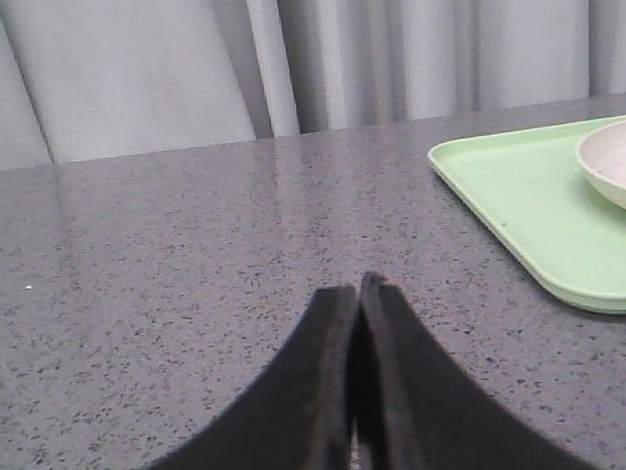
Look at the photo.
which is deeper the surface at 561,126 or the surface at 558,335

The surface at 561,126, I'd say.

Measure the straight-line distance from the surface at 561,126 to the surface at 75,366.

Best guess: 0.409 meters.

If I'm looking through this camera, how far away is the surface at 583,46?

0.630 meters, roughly.

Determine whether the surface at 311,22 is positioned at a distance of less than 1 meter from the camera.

Yes

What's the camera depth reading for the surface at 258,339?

Close to 0.313 meters.

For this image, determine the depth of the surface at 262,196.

Estimated at 0.494 meters.

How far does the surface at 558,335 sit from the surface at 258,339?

~0.135 meters

